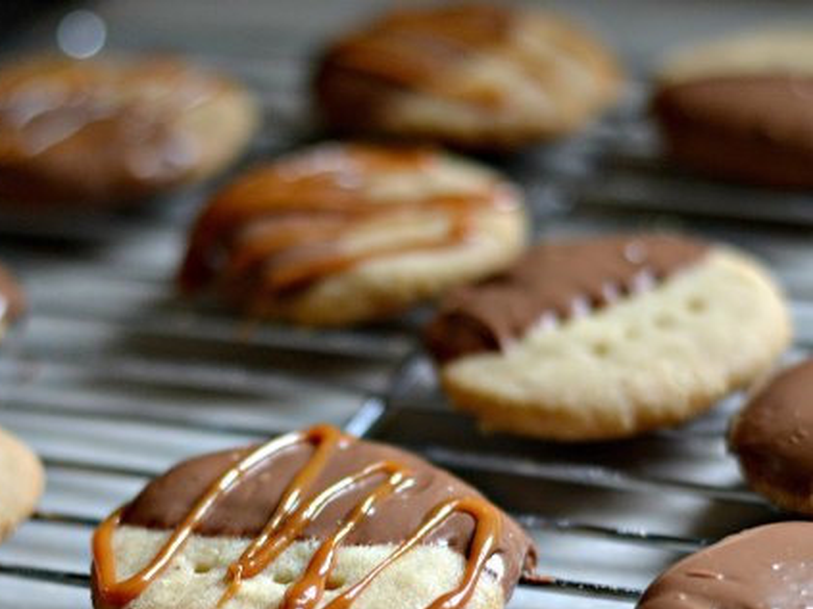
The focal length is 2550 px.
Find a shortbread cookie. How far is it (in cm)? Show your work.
Position in the image: (302, 563)
Edge pixels: (95, 579), (529, 552)
Apparent size = √((529 - 95)² + (579 - 552)²) = 435 px
Actual size ≈ 6.0 cm
Distance from the camera = focal length · actual size / apparent size = 2550 · 6.0 / 435 = 35.2 cm
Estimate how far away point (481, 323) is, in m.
0.41
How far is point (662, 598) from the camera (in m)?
0.34
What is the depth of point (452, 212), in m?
0.46
